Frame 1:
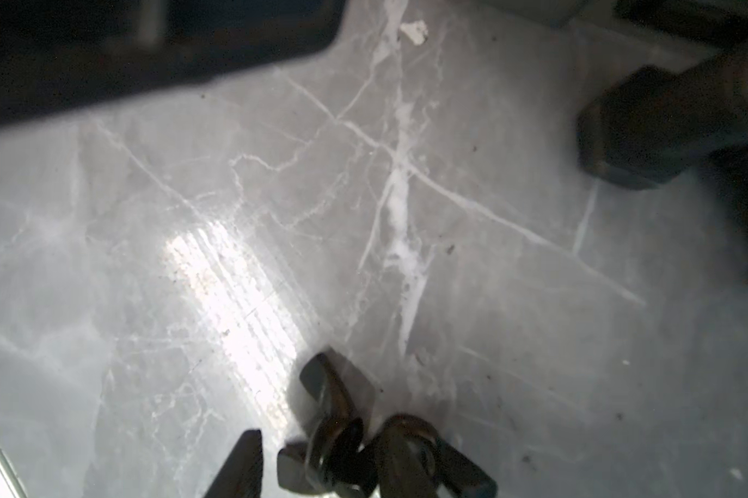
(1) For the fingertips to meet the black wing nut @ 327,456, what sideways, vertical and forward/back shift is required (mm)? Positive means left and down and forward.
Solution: (-3, 5, 1)
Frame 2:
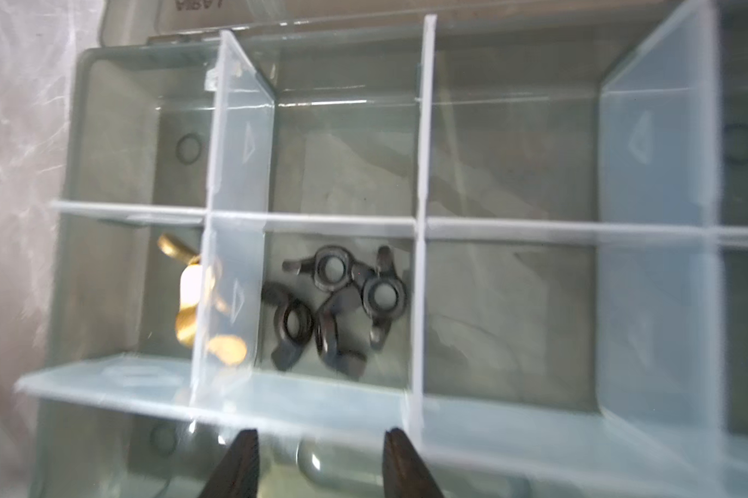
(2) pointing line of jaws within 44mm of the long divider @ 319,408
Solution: yes
